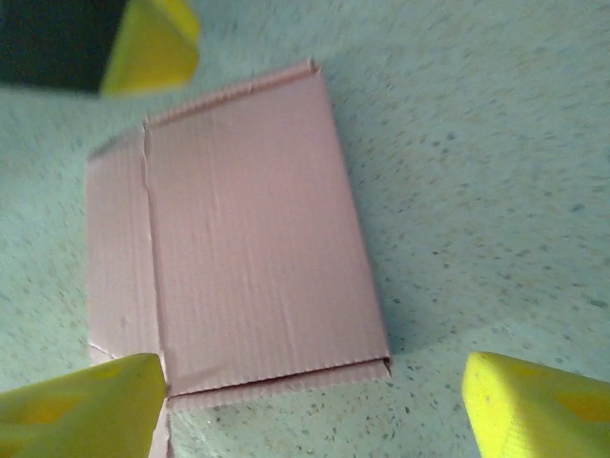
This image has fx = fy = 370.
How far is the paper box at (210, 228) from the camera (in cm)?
18.9
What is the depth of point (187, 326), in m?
0.172
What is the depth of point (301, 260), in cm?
16.9
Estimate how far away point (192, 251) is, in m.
0.181
